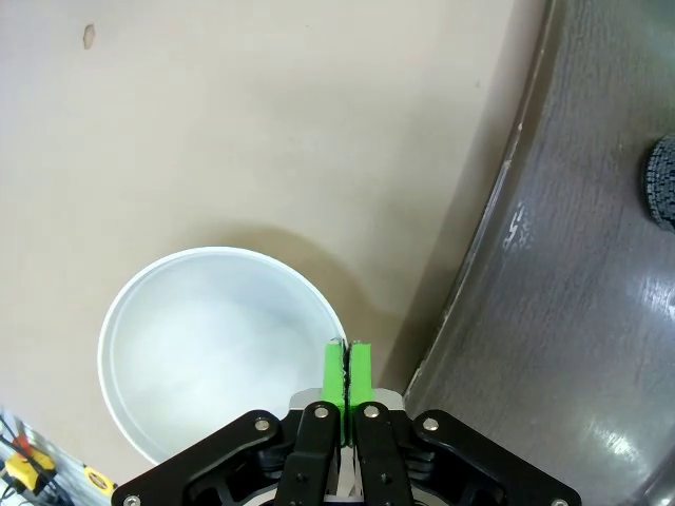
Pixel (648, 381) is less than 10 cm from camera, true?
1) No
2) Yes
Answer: 1
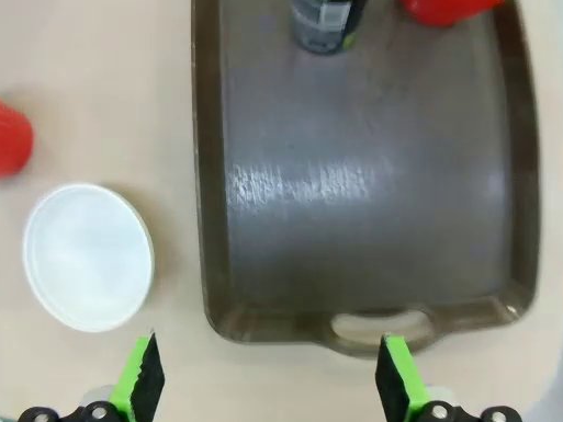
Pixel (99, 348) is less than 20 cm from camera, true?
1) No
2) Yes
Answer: 1
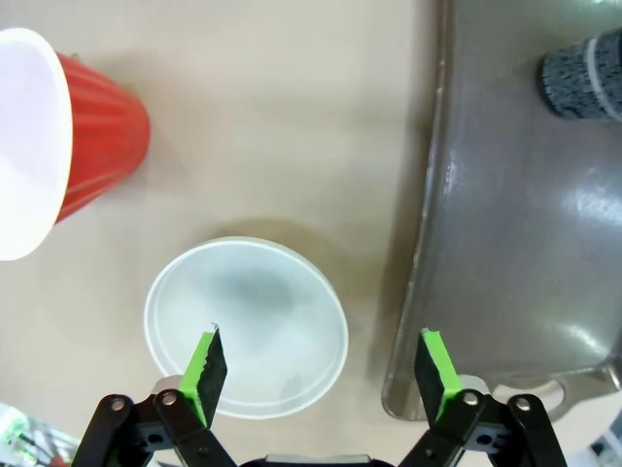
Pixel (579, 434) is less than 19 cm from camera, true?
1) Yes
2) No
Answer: 2
